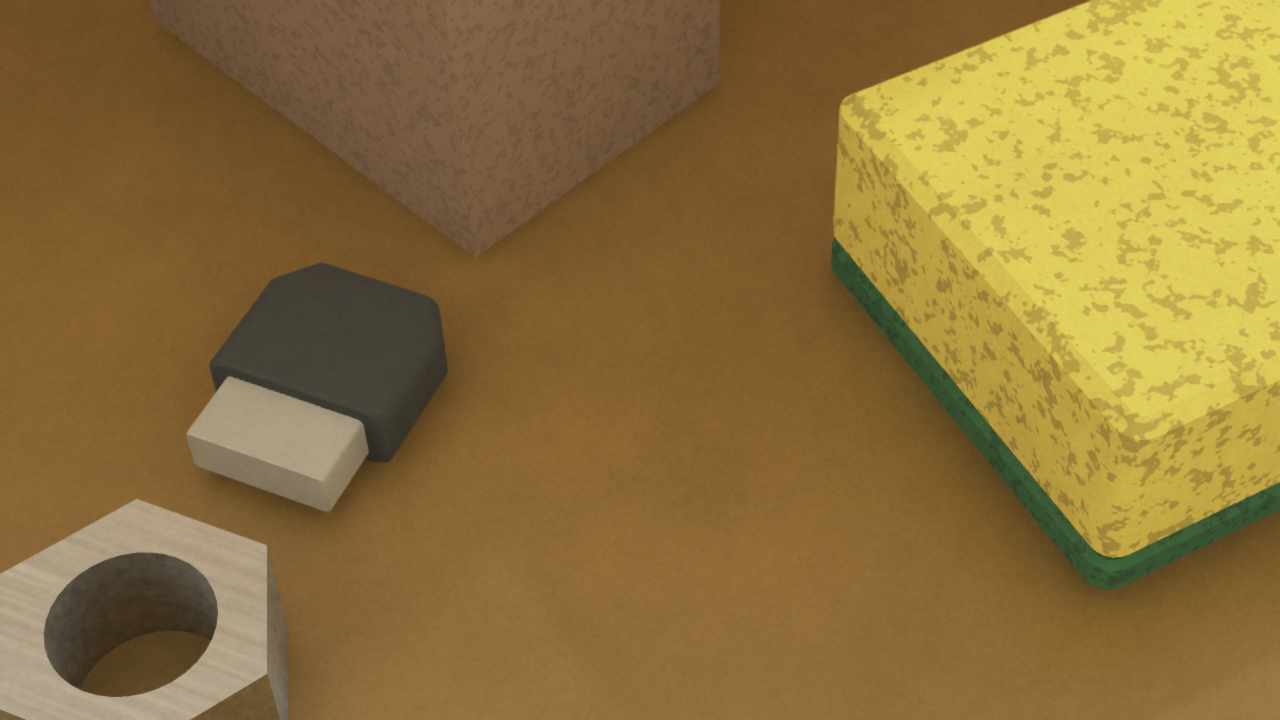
Let me know the depth of the plug at pixel x=319, y=383. Report lengths in centimeters. Answer in a sentence.
Answer: Its depth is about 29.1 cm.
Given 60 cm, is the nut at pixel x=137, y=597 nearer the camera than that?
Answer: Yes.
How long would a straight line from the nut at pixel x=137, y=597 to the plug at pixel x=319, y=383 be, in centimeters? Tell me briefly.
Answer: About 3.8 cm.
